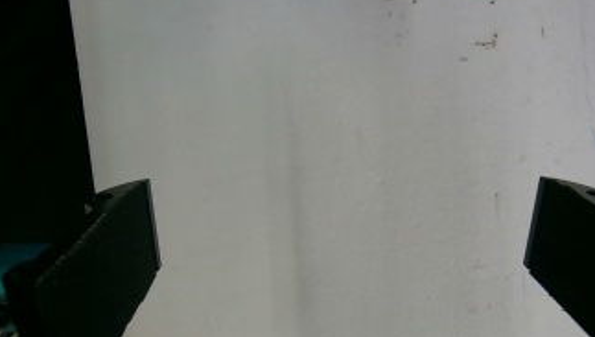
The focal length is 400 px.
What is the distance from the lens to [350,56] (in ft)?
0.772

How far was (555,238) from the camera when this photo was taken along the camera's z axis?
89 millimetres

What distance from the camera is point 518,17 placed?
0.781 feet

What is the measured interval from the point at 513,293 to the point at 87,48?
29.4 centimetres

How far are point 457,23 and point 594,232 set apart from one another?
7.52 inches

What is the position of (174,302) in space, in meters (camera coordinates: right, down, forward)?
(-0.074, 0.080, 0.238)

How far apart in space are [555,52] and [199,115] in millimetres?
216

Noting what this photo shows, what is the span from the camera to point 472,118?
240mm

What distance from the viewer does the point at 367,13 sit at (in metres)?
0.234

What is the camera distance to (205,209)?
0.236 meters

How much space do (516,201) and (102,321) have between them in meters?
0.240

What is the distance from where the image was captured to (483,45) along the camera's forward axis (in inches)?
9.37

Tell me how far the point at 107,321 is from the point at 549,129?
25.8 cm

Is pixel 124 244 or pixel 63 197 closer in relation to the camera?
pixel 124 244

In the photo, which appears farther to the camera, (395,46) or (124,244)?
(395,46)

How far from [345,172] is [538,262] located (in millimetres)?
148

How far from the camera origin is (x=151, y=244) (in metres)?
0.096

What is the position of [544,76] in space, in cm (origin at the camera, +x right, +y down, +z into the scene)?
(14.9, -5.6, 24.0)

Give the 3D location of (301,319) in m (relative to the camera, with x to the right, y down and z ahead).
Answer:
(0.002, 0.091, 0.242)

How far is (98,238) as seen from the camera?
0.242 feet
